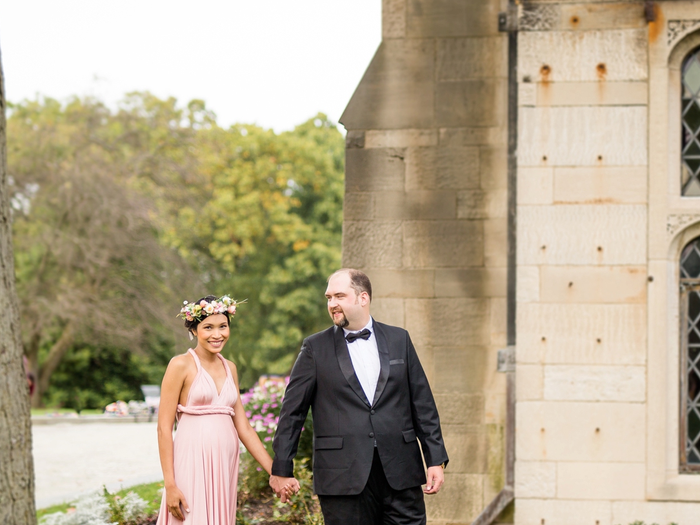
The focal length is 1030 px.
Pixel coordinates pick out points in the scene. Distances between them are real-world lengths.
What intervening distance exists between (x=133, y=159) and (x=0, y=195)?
28.1m

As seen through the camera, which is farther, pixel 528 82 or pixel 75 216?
pixel 75 216

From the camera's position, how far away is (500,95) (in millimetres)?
8200

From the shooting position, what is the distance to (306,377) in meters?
5.58

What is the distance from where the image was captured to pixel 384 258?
27.3ft

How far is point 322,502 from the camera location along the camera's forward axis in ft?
18.3

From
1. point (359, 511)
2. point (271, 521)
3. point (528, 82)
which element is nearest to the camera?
point (359, 511)

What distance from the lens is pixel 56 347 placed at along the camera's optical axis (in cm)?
3287

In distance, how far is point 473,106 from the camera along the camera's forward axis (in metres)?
8.25

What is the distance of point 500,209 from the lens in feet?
26.7

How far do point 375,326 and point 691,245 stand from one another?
9.20 feet

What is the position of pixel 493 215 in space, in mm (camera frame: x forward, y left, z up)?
(8143, -1141, 369)

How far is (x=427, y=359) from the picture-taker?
8207 mm

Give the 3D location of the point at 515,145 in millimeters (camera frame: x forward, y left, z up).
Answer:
(7794, -1250, 883)

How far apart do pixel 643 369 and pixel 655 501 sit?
0.91 m

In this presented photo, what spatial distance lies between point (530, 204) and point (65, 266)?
26524 mm

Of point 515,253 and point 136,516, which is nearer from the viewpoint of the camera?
point 515,253

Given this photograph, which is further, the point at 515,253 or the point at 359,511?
the point at 515,253

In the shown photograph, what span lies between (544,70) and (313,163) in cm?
3053

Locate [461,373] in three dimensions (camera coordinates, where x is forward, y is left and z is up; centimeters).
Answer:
(814, -89, -89)

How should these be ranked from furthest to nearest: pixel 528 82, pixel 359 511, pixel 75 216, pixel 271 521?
1. pixel 75 216
2. pixel 271 521
3. pixel 528 82
4. pixel 359 511

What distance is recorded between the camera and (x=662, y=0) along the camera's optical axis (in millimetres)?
7235

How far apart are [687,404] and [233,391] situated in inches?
133
